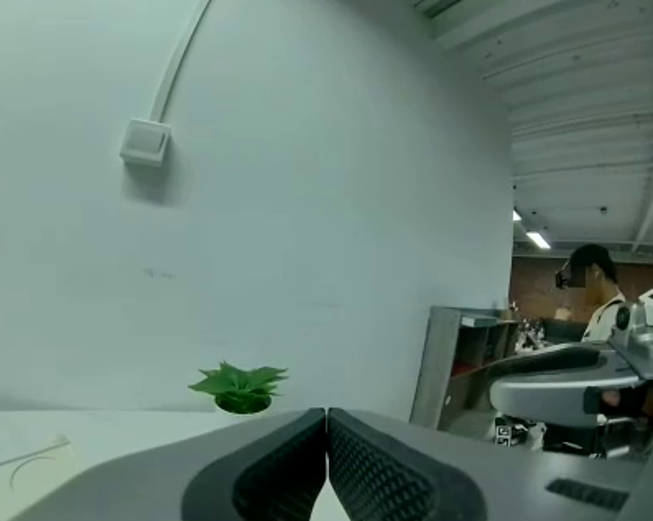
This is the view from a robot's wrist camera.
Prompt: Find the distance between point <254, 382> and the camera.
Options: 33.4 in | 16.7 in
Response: 16.7 in

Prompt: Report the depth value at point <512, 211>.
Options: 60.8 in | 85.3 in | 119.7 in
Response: 60.8 in

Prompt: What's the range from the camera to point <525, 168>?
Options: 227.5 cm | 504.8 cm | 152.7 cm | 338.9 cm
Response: 227.5 cm

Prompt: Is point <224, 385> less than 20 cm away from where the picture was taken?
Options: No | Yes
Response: No

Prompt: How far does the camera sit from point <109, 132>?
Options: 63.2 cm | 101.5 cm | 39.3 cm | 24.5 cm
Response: 39.3 cm

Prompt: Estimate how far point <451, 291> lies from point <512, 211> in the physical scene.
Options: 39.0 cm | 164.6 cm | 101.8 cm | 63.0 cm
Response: 101.8 cm

